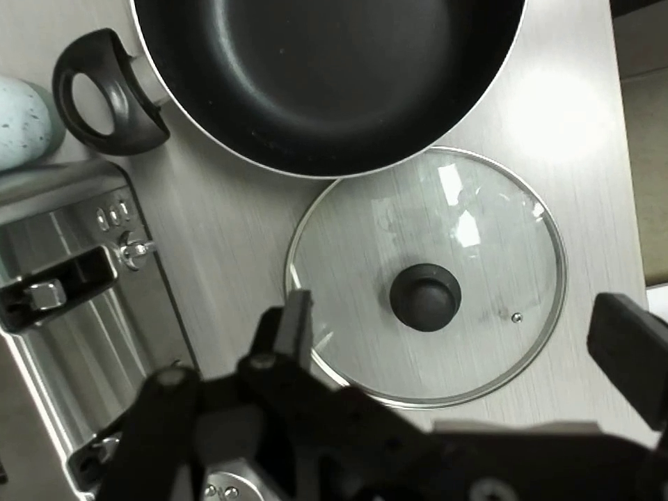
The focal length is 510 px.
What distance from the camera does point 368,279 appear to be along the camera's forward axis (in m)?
0.474

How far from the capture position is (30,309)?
1.139 ft

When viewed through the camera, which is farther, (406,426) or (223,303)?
(223,303)

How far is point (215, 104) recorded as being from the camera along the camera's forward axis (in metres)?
0.413

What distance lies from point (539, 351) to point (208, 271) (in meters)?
0.319

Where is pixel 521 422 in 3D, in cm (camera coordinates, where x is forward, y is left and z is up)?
(49.4, -18.4, -16.9)

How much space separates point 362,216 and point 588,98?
0.210 m

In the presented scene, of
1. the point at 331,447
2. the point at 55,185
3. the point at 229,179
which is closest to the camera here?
the point at 331,447

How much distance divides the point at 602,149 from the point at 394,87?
181mm

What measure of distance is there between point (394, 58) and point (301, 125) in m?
0.096

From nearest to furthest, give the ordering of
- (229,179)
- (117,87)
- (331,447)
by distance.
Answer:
(331,447) < (117,87) < (229,179)

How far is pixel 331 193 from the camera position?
0.456m

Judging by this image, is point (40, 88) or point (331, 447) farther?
point (40, 88)

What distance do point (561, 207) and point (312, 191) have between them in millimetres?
218

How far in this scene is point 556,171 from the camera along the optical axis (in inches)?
16.80

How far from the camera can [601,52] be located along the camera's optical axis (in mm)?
399

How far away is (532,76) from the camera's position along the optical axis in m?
0.411

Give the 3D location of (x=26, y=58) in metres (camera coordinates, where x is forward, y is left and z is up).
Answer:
(0.471, 0.276, 0.173)

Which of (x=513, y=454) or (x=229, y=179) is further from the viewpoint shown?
(x=229, y=179)

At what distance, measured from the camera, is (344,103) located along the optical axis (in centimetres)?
43.8

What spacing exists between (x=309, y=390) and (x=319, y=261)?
370 millimetres

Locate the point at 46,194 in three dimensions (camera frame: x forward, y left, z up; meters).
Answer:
(0.377, 0.207, 0.040)

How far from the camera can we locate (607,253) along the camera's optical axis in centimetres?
43.9
